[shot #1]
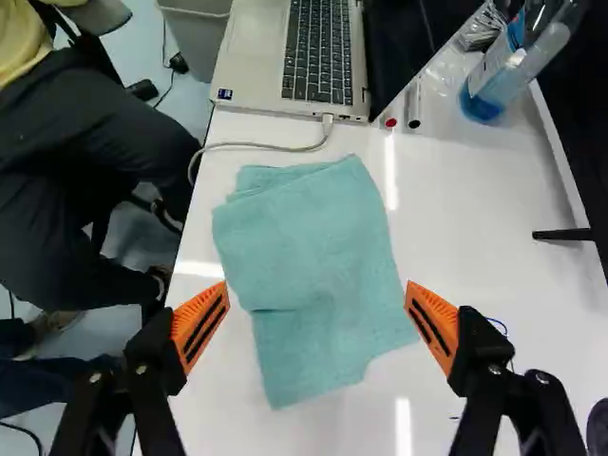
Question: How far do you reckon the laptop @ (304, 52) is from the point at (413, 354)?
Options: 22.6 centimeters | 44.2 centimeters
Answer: 44.2 centimeters

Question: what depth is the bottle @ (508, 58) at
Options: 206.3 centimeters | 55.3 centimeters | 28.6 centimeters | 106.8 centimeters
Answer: 28.6 centimeters

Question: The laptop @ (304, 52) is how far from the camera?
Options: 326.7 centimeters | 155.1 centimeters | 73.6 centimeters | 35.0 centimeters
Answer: 35.0 centimeters

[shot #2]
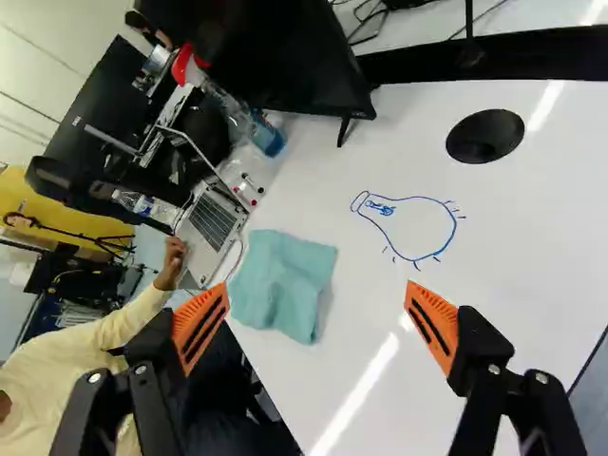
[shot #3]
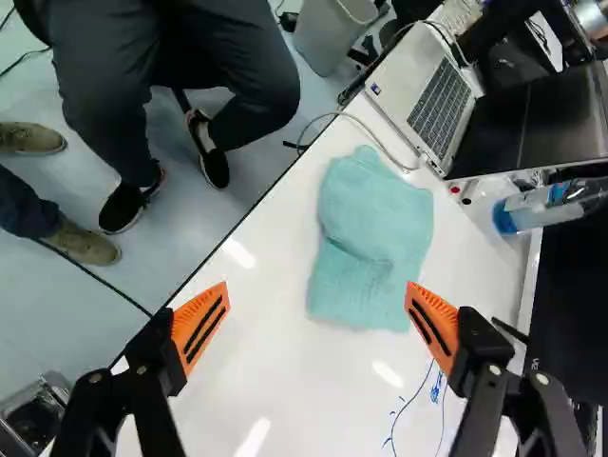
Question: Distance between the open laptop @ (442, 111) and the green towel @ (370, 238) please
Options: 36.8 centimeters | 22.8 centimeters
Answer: 36.8 centimeters

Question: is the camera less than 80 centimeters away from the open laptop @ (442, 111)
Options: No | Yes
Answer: Yes

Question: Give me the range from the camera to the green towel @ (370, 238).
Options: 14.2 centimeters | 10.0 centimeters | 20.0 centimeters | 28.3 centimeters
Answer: 28.3 centimeters

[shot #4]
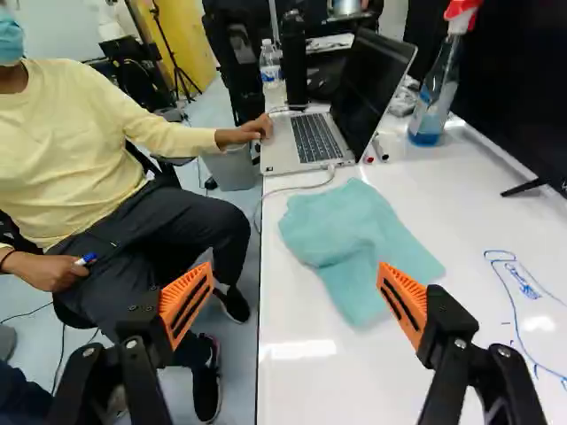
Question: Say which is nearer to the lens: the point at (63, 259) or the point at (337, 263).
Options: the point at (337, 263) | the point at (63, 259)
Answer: the point at (337, 263)

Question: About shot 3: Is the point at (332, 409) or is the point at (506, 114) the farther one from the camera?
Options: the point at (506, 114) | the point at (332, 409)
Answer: the point at (506, 114)

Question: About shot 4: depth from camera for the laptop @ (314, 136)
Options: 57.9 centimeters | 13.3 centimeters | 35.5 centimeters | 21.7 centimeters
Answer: 57.9 centimeters

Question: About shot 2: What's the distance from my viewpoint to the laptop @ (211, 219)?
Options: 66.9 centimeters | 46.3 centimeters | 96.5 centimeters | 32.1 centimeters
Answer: 66.9 centimeters

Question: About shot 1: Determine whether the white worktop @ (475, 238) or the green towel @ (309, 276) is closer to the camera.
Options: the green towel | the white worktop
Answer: the green towel

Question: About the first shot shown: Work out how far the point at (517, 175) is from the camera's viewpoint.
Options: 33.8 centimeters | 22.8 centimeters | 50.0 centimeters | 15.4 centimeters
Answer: 33.8 centimeters

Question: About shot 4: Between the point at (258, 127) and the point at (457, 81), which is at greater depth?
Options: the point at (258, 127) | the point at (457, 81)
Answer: the point at (258, 127)

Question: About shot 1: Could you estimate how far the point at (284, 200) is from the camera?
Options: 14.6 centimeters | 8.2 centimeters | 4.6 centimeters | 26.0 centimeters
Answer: 26.0 centimeters

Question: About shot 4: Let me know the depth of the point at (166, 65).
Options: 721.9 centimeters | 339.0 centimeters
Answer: 339.0 centimeters

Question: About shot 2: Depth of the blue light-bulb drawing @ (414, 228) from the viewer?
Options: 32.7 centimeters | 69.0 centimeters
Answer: 32.7 centimeters

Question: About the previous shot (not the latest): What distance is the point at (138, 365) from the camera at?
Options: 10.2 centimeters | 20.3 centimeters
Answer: 10.2 centimeters

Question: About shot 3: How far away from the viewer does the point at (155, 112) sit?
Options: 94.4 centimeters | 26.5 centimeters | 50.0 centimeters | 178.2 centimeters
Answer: 94.4 centimeters

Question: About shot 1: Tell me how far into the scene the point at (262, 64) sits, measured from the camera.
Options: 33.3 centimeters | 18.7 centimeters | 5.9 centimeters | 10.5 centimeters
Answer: 33.3 centimeters

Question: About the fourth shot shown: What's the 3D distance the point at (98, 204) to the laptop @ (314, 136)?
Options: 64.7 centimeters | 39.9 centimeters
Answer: 64.7 centimeters

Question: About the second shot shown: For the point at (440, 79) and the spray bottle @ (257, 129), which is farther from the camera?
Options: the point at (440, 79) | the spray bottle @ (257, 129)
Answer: the spray bottle @ (257, 129)

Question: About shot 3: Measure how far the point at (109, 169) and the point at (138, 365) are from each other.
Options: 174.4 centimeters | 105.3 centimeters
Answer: 105.3 centimeters

